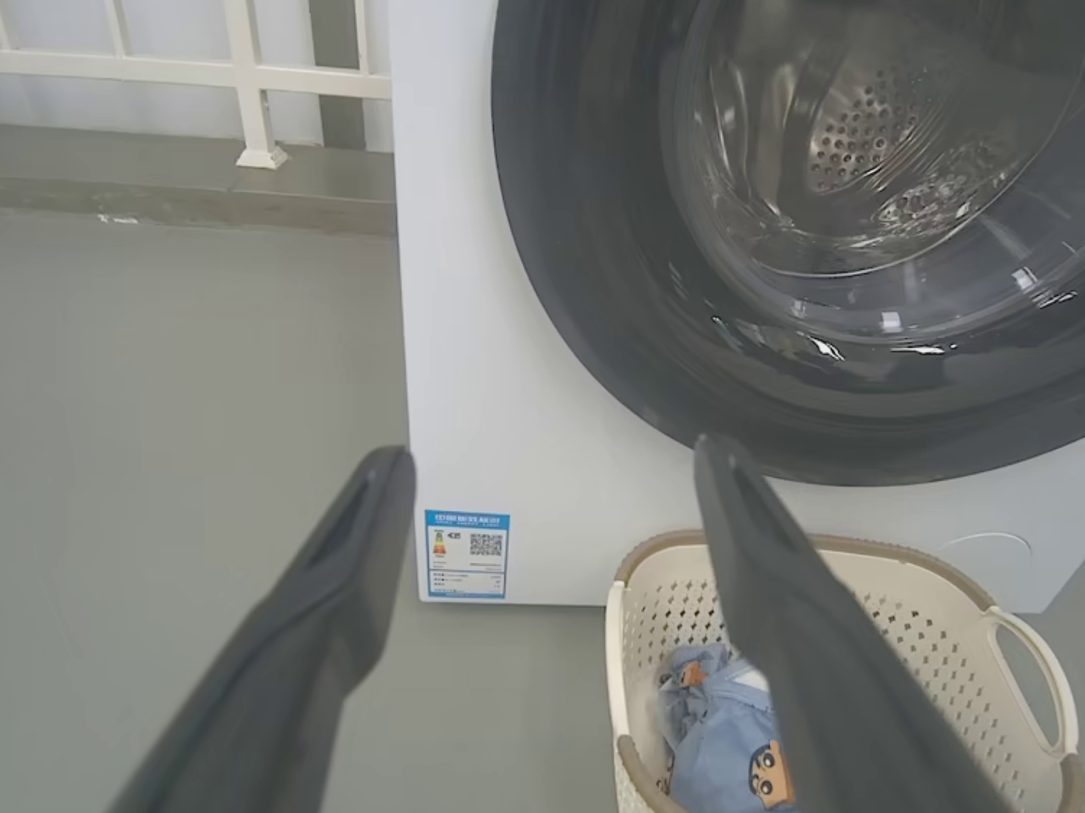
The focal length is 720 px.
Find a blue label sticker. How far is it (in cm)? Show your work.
Position in the image: (468, 537)
Edge pixels: (426, 554), (507, 554)
Size in pixels = 507 − 426 = 81 px
Physical size ≈ 5.9 cm
Distance = focal length × physical size / size in pixels = 720 × 5.9 / 81 = 52.4 cm
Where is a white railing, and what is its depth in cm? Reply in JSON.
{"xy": [244, 75], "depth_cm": 92.3}
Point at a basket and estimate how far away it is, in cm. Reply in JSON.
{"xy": [938, 617], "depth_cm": 51.9}
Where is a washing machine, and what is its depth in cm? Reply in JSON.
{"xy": [899, 114], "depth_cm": 42.1}
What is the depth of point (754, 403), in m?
0.438
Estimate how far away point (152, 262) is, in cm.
92.5
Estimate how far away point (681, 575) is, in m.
0.534
